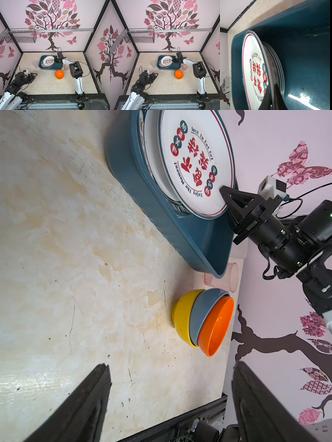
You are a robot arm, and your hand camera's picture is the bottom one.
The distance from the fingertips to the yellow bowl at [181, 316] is 26.2 cm.
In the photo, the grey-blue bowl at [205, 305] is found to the right of the gripper.
